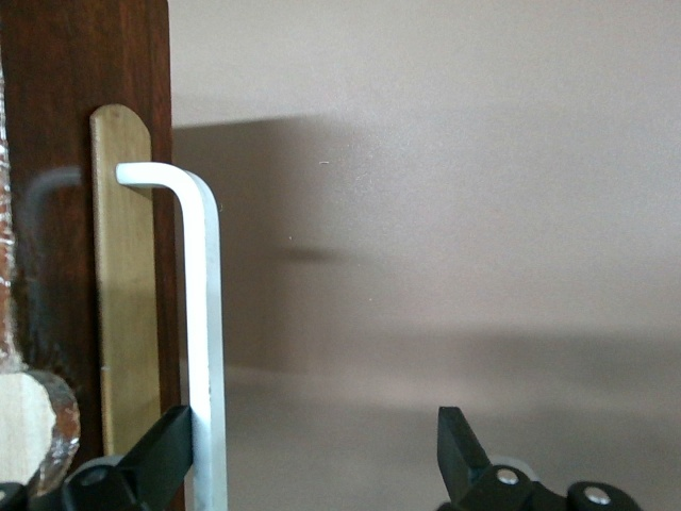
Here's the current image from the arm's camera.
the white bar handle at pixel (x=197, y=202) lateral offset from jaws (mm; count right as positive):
-37
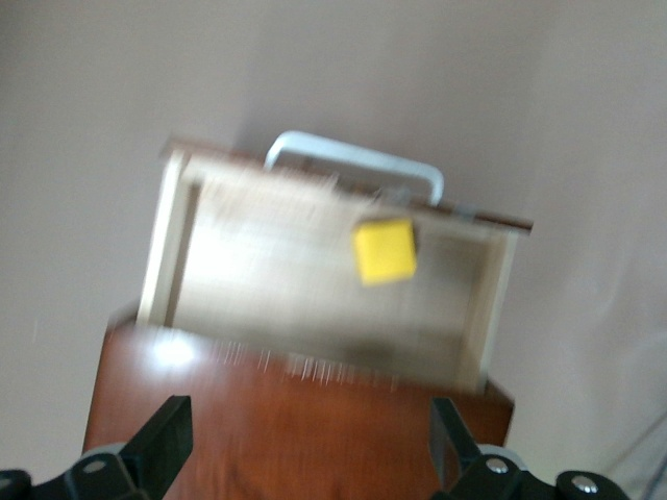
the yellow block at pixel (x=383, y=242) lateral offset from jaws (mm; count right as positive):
54
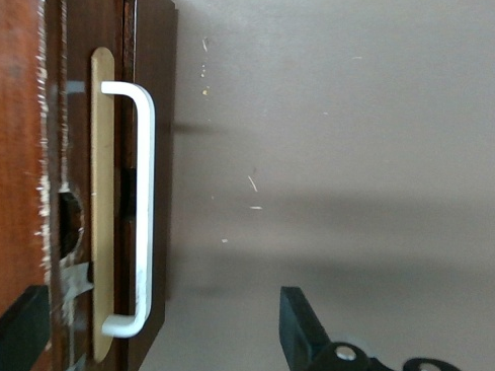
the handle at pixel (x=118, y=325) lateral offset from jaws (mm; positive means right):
-35
